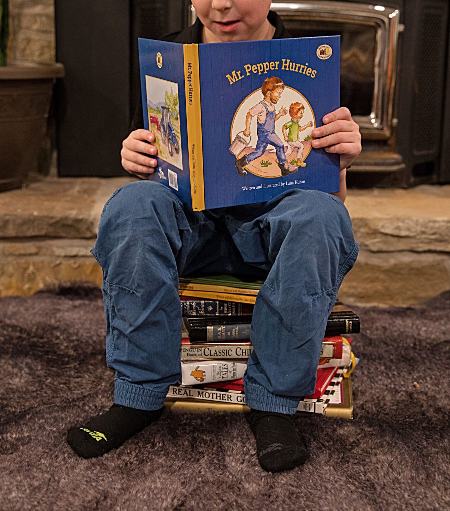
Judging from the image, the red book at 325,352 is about 0.28 m long.
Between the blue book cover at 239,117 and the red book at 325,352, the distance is 0.43 m.
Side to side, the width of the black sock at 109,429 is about 0.06 m.
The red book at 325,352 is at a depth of 1.69 m.
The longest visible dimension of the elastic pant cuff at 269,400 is 0.09 m.
